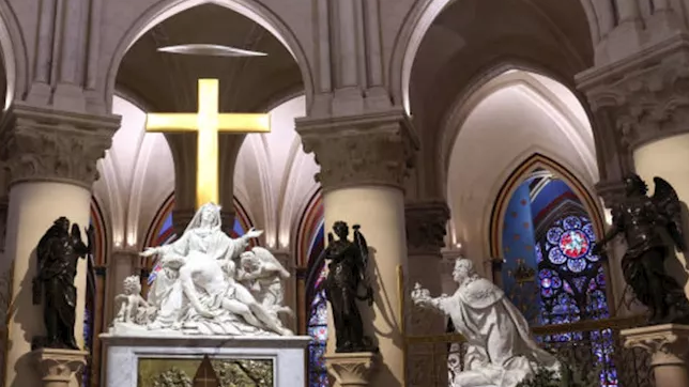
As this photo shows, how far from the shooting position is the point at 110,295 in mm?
21554

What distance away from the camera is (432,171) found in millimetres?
18234

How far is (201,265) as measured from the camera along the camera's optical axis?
1125cm

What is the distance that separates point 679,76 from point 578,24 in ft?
21.1

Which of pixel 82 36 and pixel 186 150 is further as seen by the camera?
pixel 186 150

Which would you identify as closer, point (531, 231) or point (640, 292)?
point (640, 292)

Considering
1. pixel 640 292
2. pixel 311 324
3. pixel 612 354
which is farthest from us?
pixel 311 324

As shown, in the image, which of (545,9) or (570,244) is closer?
(545,9)

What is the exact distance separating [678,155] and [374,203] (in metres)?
3.94

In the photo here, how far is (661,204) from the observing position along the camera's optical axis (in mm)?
10825

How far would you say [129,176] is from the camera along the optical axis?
74.2ft

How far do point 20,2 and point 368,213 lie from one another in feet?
18.6

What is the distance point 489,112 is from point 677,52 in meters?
11.9

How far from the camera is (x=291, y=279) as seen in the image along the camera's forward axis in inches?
906

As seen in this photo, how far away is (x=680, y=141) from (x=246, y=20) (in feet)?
28.8

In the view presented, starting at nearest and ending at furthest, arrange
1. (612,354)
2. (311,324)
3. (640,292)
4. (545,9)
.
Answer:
(640,292)
(612,354)
(545,9)
(311,324)

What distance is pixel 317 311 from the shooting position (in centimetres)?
2347

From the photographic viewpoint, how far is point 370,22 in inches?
561

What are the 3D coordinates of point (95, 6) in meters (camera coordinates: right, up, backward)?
(-3.50, 2.64, -13.92)

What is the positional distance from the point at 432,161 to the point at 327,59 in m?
4.75

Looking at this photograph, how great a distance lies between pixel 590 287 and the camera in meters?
23.4

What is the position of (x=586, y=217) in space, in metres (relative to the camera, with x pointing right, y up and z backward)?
(5.59, -0.54, -24.62)

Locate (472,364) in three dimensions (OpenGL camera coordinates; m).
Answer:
(1.30, -1.77, -10.89)
